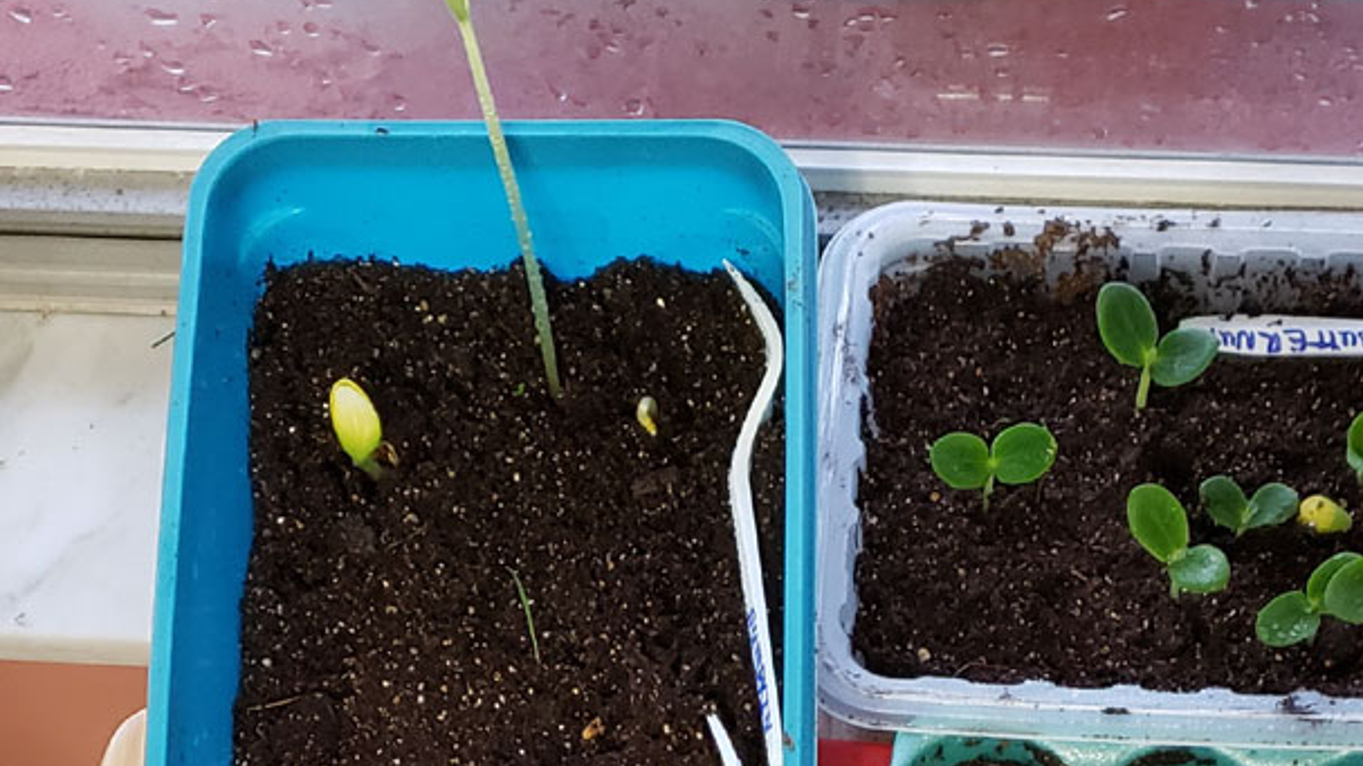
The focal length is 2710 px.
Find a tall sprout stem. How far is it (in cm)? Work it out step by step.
Location: (515, 205)
Opposite edges: (465, 21), (560, 398)
Apparent size = sqrt((560 - 465)^2 + (398 - 21)^2) = 389 px
Actual size: about 10.8 cm
Depth = focal length * actual size / apparent size = 2710 * 10.8 / 389 = 75.2 cm
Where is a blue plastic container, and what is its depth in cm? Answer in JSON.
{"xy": [212, 553], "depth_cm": 74.4}
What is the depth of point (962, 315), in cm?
81.6
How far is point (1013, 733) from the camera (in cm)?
77.1
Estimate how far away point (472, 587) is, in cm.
76.4
